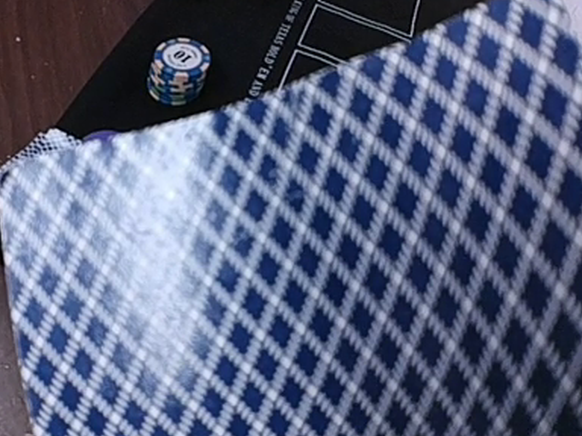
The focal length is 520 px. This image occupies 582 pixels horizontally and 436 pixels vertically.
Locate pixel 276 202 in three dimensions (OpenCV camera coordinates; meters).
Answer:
(-0.001, -0.001, 0.048)

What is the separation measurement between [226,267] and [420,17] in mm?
501

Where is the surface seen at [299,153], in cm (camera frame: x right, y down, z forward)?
(0.1, -0.6, 4.7)

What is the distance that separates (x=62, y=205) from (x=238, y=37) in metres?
0.388

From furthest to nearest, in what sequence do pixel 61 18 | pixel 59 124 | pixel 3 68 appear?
pixel 61 18
pixel 3 68
pixel 59 124

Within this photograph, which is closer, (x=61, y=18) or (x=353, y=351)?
(x=353, y=351)

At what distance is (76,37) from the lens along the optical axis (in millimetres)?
375

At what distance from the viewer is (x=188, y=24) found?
0.401 meters

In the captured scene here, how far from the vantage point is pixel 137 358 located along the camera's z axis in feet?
0.157

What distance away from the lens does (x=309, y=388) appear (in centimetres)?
4.8

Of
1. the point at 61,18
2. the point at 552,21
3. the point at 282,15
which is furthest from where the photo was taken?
the point at 282,15

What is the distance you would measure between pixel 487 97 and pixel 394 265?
1.7 centimetres

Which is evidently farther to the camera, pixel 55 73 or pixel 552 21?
pixel 55 73

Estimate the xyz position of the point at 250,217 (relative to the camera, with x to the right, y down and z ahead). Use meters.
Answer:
(-0.004, 0.000, 0.048)

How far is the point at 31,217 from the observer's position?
4.8 centimetres

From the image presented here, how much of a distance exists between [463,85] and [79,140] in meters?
0.319

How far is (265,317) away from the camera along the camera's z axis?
48mm

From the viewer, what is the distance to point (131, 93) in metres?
0.351

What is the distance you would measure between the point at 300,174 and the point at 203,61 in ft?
1.054

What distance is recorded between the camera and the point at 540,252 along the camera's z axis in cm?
4.0

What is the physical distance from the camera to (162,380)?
0.157 feet

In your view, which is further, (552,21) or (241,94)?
(241,94)
